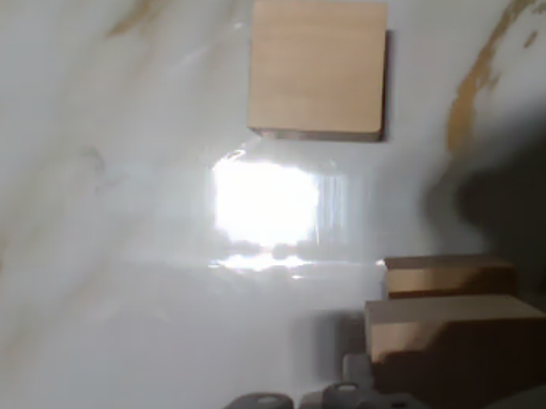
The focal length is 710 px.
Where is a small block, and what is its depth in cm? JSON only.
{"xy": [428, 275], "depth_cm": 26.3}
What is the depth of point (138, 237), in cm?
31.3
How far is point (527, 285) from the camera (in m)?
0.311
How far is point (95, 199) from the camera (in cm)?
31.4
